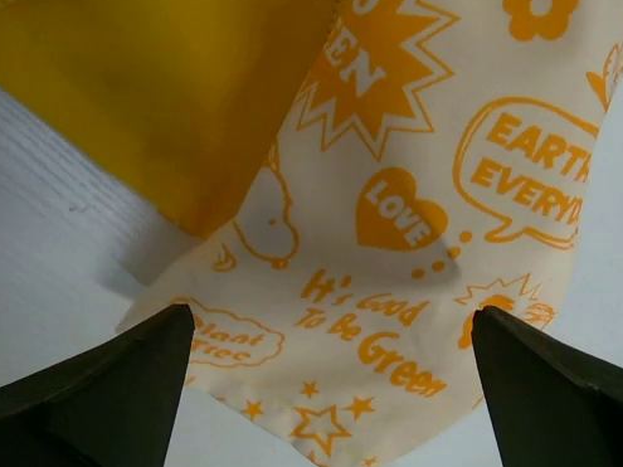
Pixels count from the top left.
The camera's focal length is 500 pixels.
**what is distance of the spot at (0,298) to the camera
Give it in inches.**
7.8 in.

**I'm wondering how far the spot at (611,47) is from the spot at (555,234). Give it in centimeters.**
5.6 cm.

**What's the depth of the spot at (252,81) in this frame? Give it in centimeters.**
17.8 cm.

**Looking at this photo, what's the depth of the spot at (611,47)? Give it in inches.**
5.1 in.

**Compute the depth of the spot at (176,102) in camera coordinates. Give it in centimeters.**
17.5 cm.

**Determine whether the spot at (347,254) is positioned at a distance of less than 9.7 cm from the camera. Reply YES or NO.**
NO.

